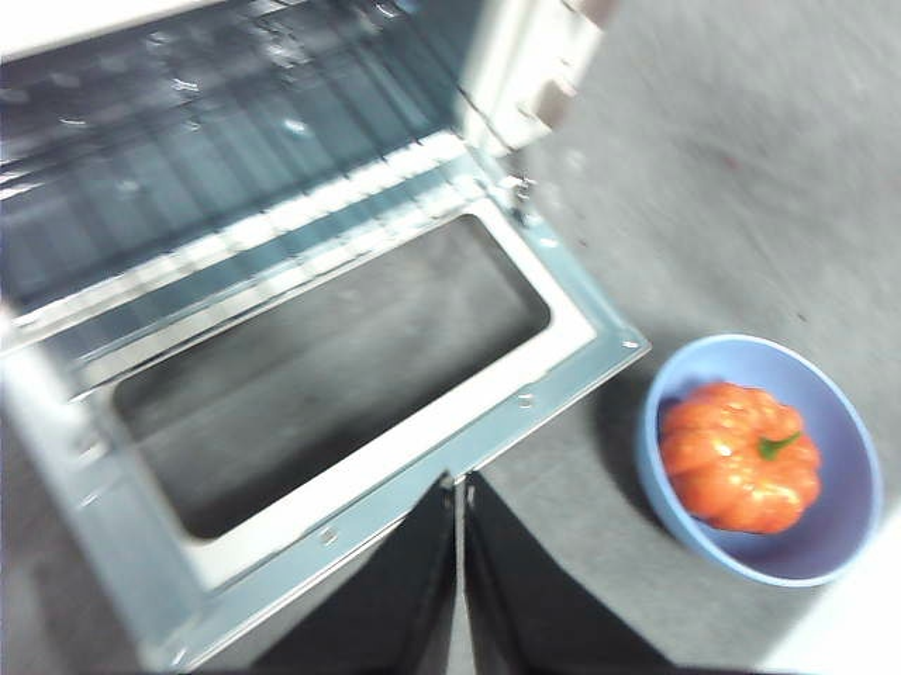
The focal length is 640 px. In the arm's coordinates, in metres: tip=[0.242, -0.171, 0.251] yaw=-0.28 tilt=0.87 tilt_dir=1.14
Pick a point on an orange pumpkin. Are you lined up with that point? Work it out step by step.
Orange pumpkin: at (736, 449)
Where the gripper would land, going straight down: (385, 612)
Offset right in the picture ≈ 0.183 m
Offset up in the picture ≈ 0.080 m
Picture right, in the arm's axes = (cos(yaw), sin(yaw)) = (cos(-0.28), sin(-0.28)) = (0.961, -0.276)
Picture up, in the arm's axes = (-sin(yaw), cos(yaw)) = (0.276, 0.961)
Move = offset right · picture right + offset up · picture up = 0.183 · (0.961, -0.276) + 0.080 · (0.276, 0.961) = (0.198, 0.026) m
Target = tip + move = (0.242, -0.171) + (0.198, 0.026) = (0.440, -0.145) m
Distance to move = √(0.198² + 0.026²) = 0.200 m
Lined up (within 0.02 m)? 0.200 ≥ 0.02, so no
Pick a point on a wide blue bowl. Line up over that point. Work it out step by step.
Wide blue bowl: at (808, 554)
Where the gripper would land, going straight down: (385, 612)
Offset right in the picture ≈ 0.225 m
Offset up in the picture ≈ 0.029 m
Picture right, in the arm's axes = (cos(yaw), sin(yaw)) = (cos(-0.28), sin(-0.28)) = (0.961, -0.276)
Picture up, in the arm's axes = (-sin(yaw), cos(yaw)) = (0.276, 0.961)
Move = offset right · picture right + offset up · picture up = 0.225 · (0.961, -0.276) + 0.029 · (0.276, 0.961) = (0.224, -0.034) m
Target = tip + move = (0.242, -0.171) + (0.224, -0.034) = (0.466, -0.205) m
Distance to move = √(0.224² + (-0.034)²) = 0.227 m
Lined up before the move (within 0.02 m)? 0.227 ≥ 0.02, so no
